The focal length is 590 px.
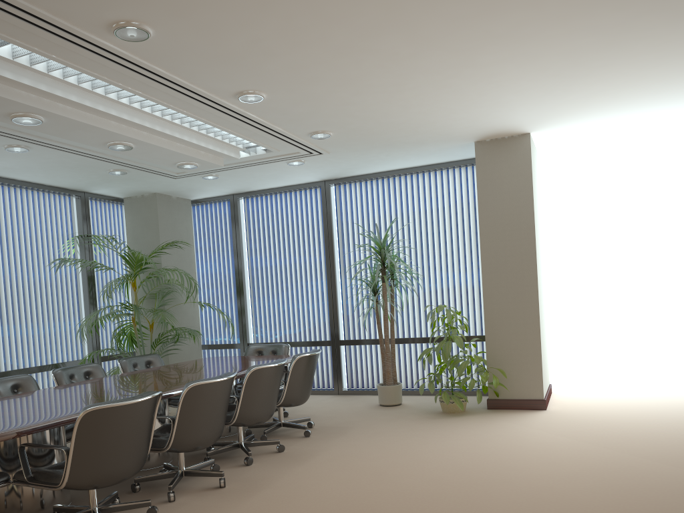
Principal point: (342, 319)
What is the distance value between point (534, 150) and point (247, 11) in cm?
443

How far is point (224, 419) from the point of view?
4615 mm

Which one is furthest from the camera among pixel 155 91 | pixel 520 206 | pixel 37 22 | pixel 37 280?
pixel 37 280

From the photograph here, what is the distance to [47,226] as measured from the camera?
300 inches

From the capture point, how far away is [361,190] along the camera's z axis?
8.25 m

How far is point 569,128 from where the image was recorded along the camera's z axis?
20.8 ft

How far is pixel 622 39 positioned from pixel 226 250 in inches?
251

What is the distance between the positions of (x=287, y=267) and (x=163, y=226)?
73.6 inches

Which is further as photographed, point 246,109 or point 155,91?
point 246,109

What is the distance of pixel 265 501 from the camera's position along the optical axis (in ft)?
13.5

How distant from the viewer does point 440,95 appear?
5.00m

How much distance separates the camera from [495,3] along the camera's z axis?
3.43m

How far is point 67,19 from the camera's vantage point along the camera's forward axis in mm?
3303

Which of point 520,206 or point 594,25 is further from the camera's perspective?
point 520,206

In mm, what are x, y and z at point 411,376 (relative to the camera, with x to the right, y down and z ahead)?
(955, 790, 8133)

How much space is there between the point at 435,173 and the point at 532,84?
9.80 ft

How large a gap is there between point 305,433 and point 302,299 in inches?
123

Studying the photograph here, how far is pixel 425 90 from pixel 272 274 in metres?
4.54

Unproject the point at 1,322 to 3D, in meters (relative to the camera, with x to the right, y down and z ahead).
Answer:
(-4.02, 0.04, 6.96)

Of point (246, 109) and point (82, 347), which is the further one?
point (82, 347)

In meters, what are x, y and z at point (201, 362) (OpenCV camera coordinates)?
(-1.60, 0.49, 6.72)

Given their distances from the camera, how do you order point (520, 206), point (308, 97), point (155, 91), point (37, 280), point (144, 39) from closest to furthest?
point (144, 39) → point (155, 91) → point (308, 97) → point (520, 206) → point (37, 280)

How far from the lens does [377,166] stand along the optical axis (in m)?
7.61
